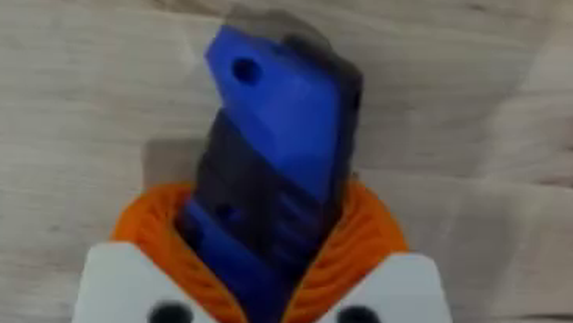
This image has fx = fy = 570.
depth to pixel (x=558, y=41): 18.6 centimetres
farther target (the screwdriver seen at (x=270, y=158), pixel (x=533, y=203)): pixel (x=533, y=203)
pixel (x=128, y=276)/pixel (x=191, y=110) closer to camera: pixel (x=128, y=276)
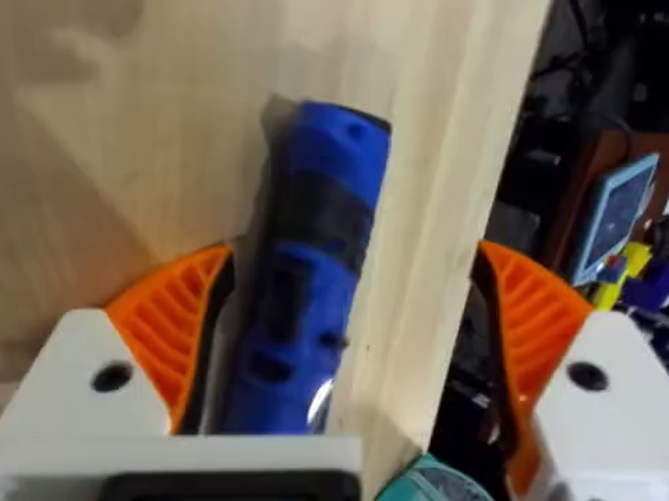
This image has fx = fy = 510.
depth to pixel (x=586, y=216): 99.4 centimetres
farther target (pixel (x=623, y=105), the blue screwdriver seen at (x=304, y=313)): pixel (x=623, y=105)
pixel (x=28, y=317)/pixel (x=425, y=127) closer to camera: pixel (x=28, y=317)
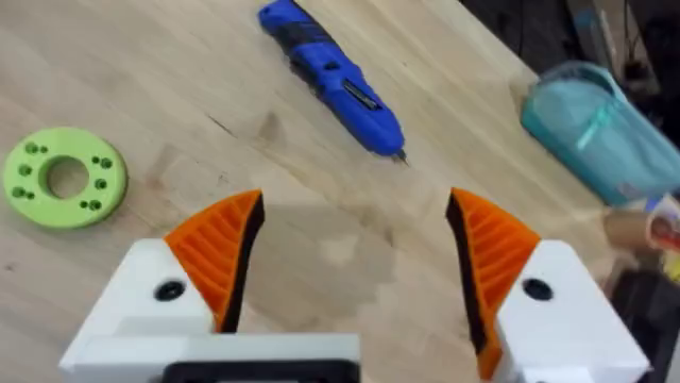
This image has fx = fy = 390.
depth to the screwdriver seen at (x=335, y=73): 40.2 centimetres
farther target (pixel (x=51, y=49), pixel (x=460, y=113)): pixel (x=460, y=113)
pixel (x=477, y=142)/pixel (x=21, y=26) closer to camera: pixel (x=21, y=26)
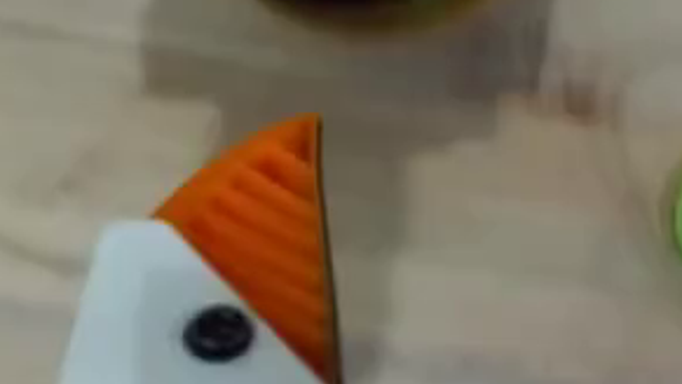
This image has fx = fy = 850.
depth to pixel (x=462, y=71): 41.9 centimetres
